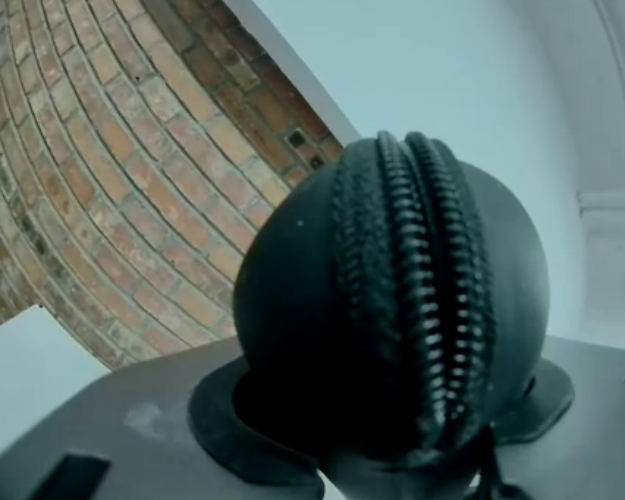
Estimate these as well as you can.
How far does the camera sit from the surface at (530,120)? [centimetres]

About 52.9 cm.

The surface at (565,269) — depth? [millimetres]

About 871 mm.

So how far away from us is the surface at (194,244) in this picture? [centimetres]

About 45.8 cm.

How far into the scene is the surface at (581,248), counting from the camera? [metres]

About 0.998 m.

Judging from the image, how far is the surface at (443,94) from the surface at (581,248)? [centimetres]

About 203.8 cm.

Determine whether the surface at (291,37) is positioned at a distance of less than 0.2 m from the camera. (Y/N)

N.

